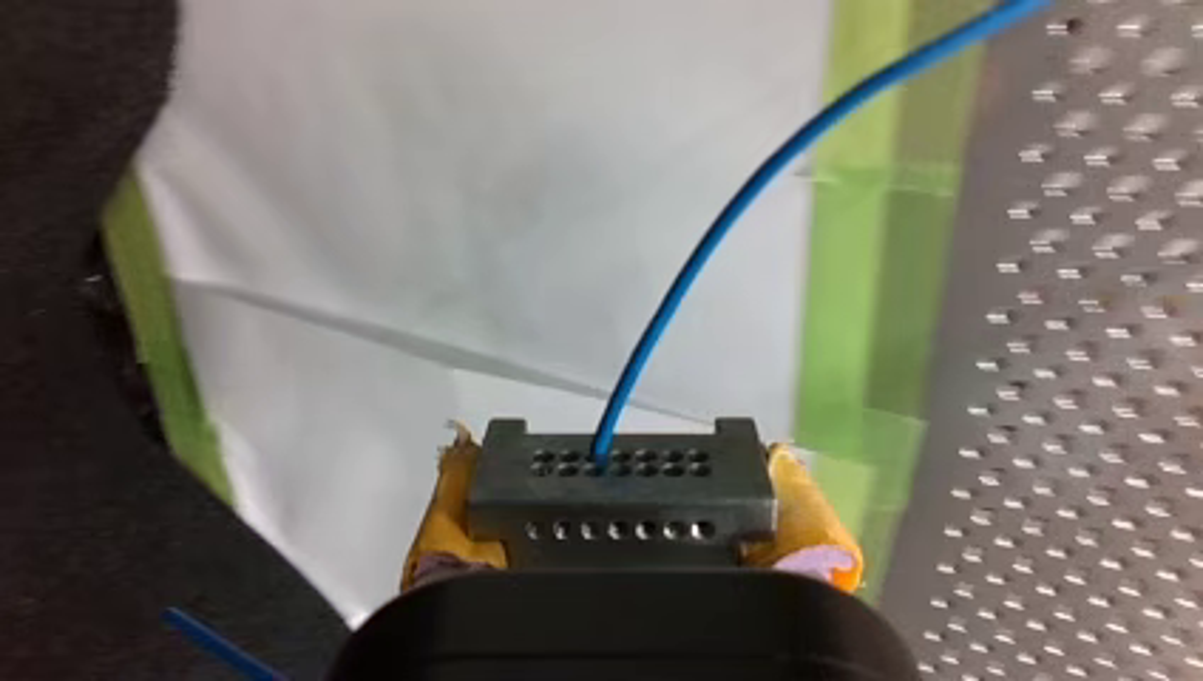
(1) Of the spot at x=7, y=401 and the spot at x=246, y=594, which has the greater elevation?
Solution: spot at x=7, y=401
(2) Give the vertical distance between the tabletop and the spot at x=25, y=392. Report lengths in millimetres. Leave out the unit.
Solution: 68
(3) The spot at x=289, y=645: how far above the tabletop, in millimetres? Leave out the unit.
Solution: 34
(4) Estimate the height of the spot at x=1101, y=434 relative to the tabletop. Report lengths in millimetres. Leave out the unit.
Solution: 0
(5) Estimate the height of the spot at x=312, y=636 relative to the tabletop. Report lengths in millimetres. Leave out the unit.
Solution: 16
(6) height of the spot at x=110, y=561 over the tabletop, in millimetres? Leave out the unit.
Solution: 82
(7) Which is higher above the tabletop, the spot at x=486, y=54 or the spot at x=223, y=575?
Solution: spot at x=223, y=575
